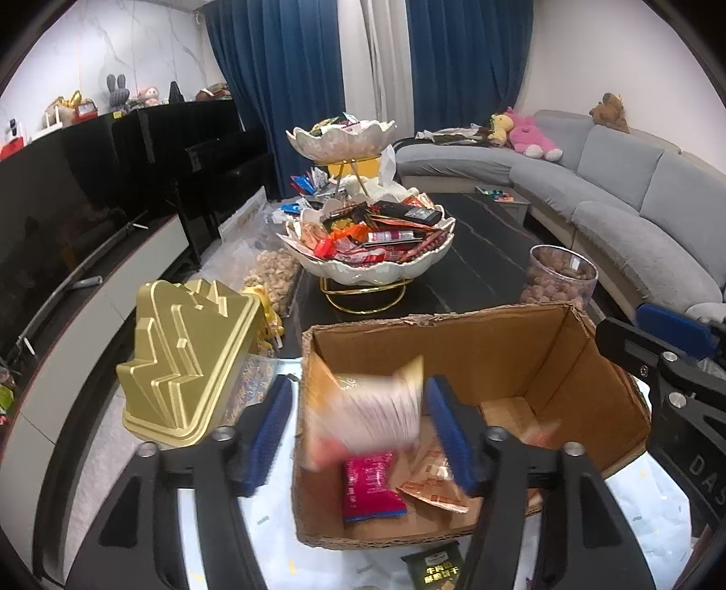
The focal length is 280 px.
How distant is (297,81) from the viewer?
1.742m

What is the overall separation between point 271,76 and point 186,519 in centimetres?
273.0

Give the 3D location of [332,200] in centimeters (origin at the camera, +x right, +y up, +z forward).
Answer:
(-5.5, 21.9, 53.9)

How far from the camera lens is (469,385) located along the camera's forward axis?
0.256 metres

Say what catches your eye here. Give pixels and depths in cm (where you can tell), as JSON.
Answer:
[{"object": "cardboard box", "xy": [499, 344], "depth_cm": 21.8}, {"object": "pink packet", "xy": [370, 486], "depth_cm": 20.2}, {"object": "blurred white-and-orange snack packet", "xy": [363, 409]}, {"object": "orange packet", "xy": [431, 480], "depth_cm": 20.4}]

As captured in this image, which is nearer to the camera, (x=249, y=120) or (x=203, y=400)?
(x=203, y=400)

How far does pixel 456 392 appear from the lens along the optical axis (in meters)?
0.261

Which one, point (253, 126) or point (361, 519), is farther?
point (253, 126)

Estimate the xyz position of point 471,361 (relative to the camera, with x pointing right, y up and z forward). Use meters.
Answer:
(0.099, -0.046, 0.230)

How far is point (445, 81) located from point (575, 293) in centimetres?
252.7

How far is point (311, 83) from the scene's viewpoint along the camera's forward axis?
5.754 feet

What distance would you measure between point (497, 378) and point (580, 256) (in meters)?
0.209

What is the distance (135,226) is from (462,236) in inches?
64.52

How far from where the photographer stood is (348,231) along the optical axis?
40.5 centimetres

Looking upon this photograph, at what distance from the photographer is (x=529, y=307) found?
0.198 metres

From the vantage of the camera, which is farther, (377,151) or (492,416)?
(377,151)

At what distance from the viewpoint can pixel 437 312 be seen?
0.431m

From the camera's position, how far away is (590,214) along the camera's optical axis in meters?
0.795
